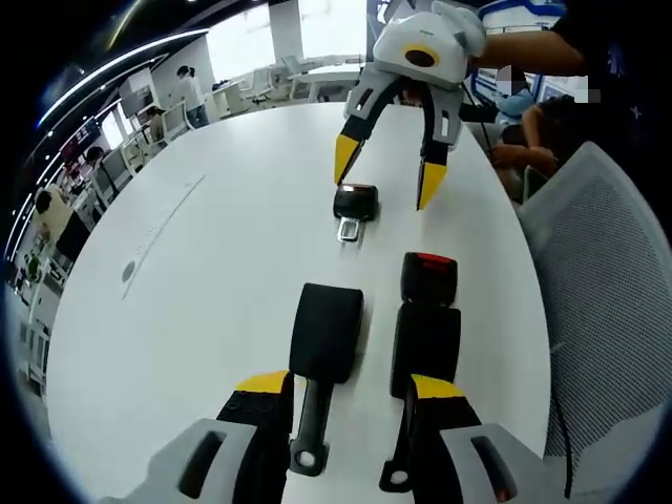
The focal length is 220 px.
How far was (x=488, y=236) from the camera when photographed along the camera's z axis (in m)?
0.232

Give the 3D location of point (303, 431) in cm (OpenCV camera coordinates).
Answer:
(-3.1, 12.3, 13.3)

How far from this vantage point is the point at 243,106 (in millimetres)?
2563

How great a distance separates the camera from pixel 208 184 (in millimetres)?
326

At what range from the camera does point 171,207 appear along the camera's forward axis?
0.303m

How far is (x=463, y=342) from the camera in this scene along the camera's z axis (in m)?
0.170

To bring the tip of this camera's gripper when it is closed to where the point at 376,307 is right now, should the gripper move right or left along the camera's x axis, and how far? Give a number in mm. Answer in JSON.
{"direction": "right", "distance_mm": 24}

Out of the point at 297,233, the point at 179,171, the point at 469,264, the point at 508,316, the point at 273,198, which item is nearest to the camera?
the point at 508,316

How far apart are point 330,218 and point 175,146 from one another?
28.01 inches

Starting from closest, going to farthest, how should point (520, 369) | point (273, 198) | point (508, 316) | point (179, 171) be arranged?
point (520, 369) → point (508, 316) → point (273, 198) → point (179, 171)

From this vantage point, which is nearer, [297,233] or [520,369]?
[520,369]

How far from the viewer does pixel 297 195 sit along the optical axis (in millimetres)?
281

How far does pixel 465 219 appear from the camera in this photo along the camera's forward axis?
24.8 cm

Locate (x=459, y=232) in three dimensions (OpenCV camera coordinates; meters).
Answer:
(0.134, -0.042, 0.237)

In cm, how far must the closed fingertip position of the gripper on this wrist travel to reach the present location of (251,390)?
5.7

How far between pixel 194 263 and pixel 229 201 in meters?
0.111

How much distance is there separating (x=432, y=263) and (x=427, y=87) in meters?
0.169

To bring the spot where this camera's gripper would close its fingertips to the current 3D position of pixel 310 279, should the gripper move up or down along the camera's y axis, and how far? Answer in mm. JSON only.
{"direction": "up", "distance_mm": 47}

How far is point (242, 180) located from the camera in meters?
0.318

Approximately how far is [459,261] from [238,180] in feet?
1.130

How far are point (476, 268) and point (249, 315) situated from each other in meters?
0.236

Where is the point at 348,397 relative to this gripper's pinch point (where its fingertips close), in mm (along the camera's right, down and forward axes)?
(-1, 43, 38)

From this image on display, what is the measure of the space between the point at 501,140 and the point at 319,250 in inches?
42.81

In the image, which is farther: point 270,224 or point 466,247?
point 270,224

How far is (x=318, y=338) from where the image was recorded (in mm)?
154

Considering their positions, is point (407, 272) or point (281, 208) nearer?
point (407, 272)

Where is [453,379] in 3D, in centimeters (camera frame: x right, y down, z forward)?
(7.8, 8.1, 13.4)
